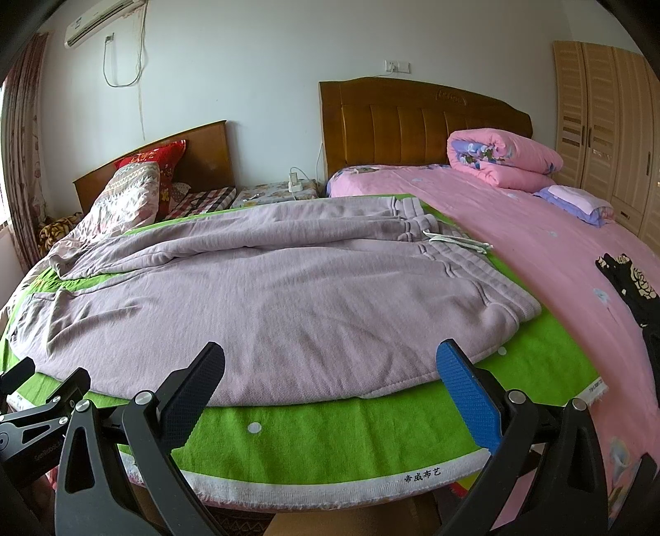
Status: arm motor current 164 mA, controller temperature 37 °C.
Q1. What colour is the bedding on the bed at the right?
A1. Mostly pink

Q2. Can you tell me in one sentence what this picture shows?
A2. A bedroom with a pair of grey trousers laid out on a green cloth, with beds behind it and black gripper jaws in the foreground.

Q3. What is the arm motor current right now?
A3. 164 mA

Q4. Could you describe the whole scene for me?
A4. This is a bedroom with pale walls, two wooden headboards, an air conditioner high on the left and a slatted wooden wardrobe on the right. A grey garment is spread over a green cloth with a white border, while folded bedding sits on the pink bed behind. Black gripper parts reach in from the bottom of the view.

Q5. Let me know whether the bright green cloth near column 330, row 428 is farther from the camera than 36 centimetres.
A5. No

